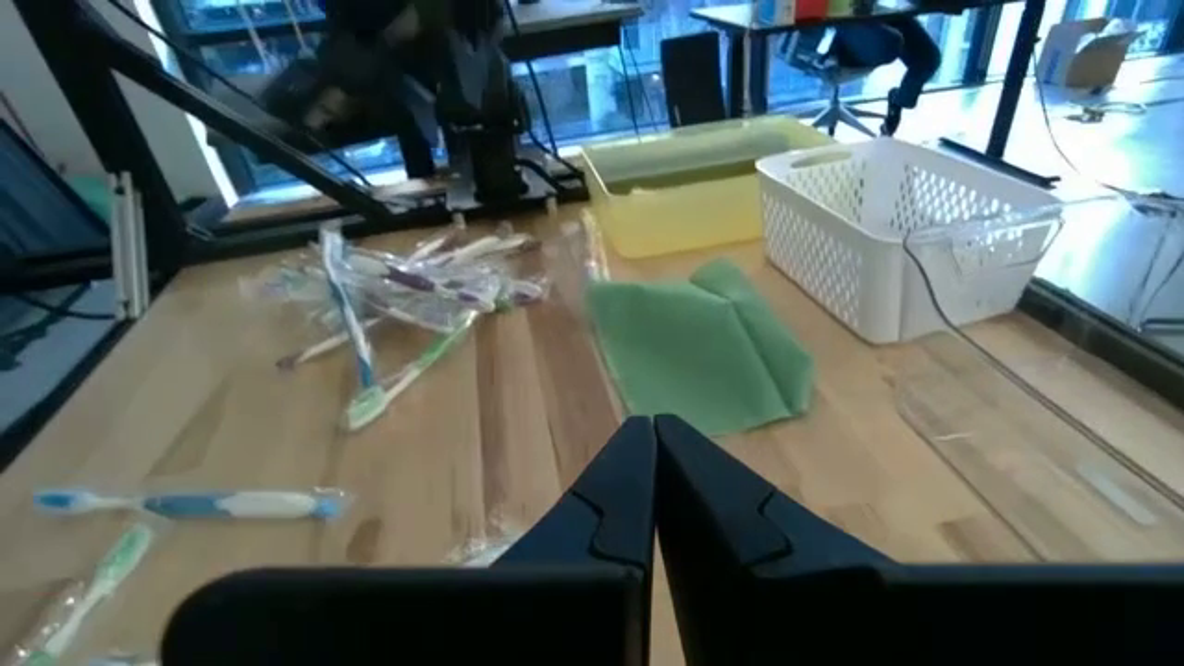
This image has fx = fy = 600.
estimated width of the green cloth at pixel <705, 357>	12.6 centimeters.
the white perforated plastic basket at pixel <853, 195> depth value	55.8 centimeters.
